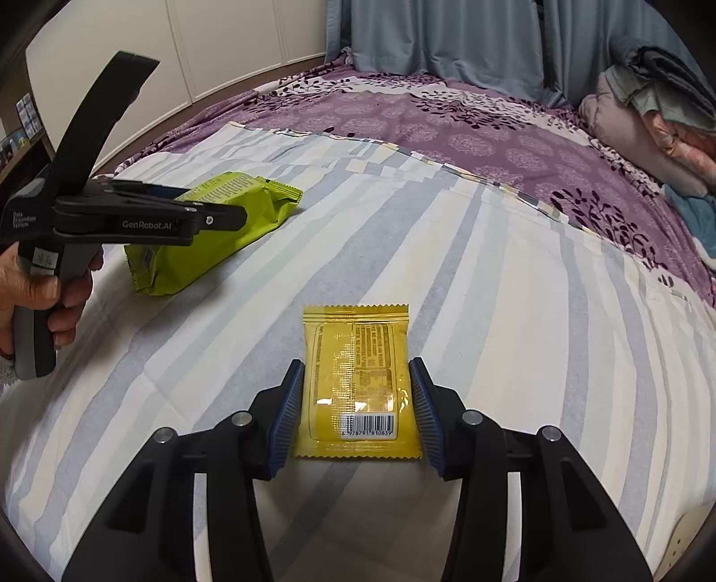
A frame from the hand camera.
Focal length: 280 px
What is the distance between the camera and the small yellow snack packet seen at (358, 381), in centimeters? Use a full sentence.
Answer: The depth of the small yellow snack packet seen at (358, 381) is 11.2 cm.
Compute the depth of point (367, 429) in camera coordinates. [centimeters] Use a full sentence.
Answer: The depth of point (367, 429) is 10.1 cm.
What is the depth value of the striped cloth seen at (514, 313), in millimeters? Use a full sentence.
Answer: The z-distance from the camera to the striped cloth seen at (514, 313) is 147 mm.
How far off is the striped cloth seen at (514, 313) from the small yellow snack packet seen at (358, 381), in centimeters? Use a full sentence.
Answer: The vector from the small yellow snack packet seen at (358, 381) to the striped cloth seen at (514, 313) has a length of 10.3 cm.
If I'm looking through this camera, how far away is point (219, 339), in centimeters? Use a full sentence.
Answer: In this image, the depth of point (219, 339) is roughly 14.1 cm.
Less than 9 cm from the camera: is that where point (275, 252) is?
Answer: no
